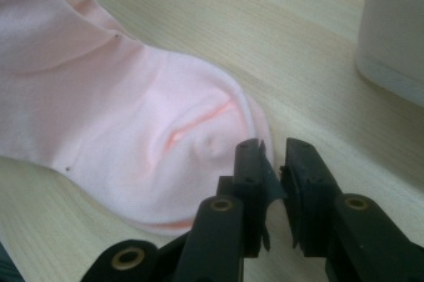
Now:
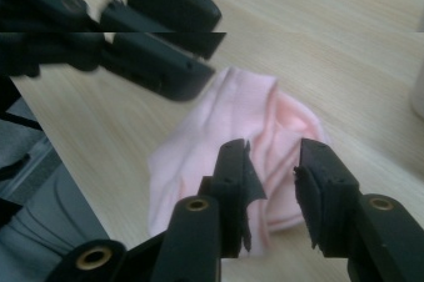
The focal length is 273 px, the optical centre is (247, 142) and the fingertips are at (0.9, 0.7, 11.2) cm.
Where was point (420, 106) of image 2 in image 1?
[365, 66]
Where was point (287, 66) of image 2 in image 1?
[214, 25]
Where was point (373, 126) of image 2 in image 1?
[312, 93]
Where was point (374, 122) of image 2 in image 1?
[314, 89]
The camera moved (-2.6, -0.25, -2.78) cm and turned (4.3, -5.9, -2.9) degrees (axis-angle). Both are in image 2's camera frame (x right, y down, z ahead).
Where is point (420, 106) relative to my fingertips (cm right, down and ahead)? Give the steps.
In image 1: (365, 66)
Lens distortion: small
Without the rotation = (365, 66) rotated by (-4.3, 5.9, 2.9) degrees = (401, 91)
Parallax in x = 401 - 420 = -19 px
Pixels from centre = 401 - 247 = 154 px
Depth = (focal length * move right - pixels from centre * move ahead) / parallax = (273 * (-2.6) - 154 * (-2.78)) / (-19) = (-709.8 - (-428.12)) / (-19) = -281.68 / (-19) = 14.8 cm
Right of the camera = (x - centre x) * depth / focal length = (420 - 247) * 14.8 / 273 = 9.4 cm
Down from the camera = (y - centre y) * depth / focal length = (106 - 142) * 14.8 / 273 = -2.0 cm
Offset = (right, down, depth) - fingertips = (9.4, -2.0, 14.8) - (0.9, 0.7, 11.2) = (8.5, -2.7, 3.6) cm
Between the fingers? no
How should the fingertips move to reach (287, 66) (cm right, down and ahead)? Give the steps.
In image 1: (214, 25)
Lens distortion: small
Without the rotation = (214, 25) rotated by (-4.3, 5.9, 2.9) degrees = (248, 48)
Parallax in x = 248 - 287 = -39 px
Pixels from centre = 248 - 247 = 1 px
Depth = (focal length * move right - pixels from centre * move ahead) / parallax = (273 * (-2.6) - 1 * (-2.78)) / (-39) = (-709.8 - (-2.78)) / (-39) = -707.02 / (-39) = 18.1 cm
Right of the camera = (x - centre x) * depth / focal length = (287 - 247) * 18.1 / 273 = 2.7 cm
Down from the camera = (y - centre y) * depth / focal length = (66 - 142) * 18.1 / 273 = -5.0 cm
Offset = (right, down, depth) - fingertips = (2.7, -5.0, 18.1) - (0.9, 0.7, 11.2) = (1.8, -5.7, 6.9) cm
Between the fingers? no
